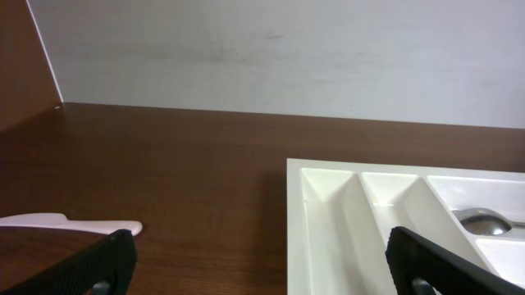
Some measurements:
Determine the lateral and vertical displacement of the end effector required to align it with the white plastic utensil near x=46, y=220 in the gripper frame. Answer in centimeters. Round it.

left by 26; down by 15

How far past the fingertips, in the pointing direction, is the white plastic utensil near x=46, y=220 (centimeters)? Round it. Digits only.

18

